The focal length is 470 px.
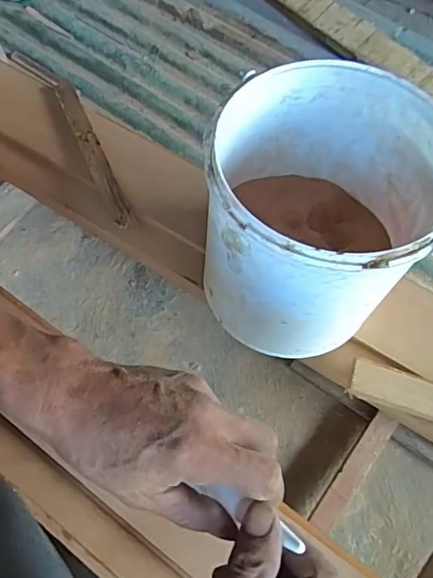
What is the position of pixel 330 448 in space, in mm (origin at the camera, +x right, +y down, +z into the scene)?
(314, 442, 1301)

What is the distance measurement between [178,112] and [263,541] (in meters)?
1.46

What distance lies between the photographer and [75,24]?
1627 millimetres

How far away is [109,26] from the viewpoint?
1633mm

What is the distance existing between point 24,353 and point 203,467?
0.398ft

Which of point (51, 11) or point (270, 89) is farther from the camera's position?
point (51, 11)

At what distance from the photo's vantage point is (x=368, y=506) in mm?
1255

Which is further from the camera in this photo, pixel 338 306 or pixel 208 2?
pixel 208 2

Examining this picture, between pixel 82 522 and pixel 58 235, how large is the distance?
127.7 cm

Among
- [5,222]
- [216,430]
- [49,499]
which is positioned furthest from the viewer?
[5,222]

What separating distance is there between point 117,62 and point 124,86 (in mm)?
114

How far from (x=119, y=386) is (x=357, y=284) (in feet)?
0.58

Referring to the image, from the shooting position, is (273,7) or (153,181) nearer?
(153,181)

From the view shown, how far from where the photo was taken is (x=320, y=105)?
1.350 feet

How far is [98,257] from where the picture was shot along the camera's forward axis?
1525mm

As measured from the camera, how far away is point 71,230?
154.3cm

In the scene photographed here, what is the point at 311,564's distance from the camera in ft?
0.80

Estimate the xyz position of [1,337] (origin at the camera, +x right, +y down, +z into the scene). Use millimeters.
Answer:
(-125, 28, 269)

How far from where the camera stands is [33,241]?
1.54m

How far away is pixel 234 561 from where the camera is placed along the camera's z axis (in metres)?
0.24

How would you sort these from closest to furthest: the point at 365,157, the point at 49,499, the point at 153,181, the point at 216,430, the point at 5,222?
the point at 216,430, the point at 49,499, the point at 365,157, the point at 153,181, the point at 5,222

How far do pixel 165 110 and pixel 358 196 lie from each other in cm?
116.4

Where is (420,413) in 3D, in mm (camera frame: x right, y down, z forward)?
(187, 115, 439)
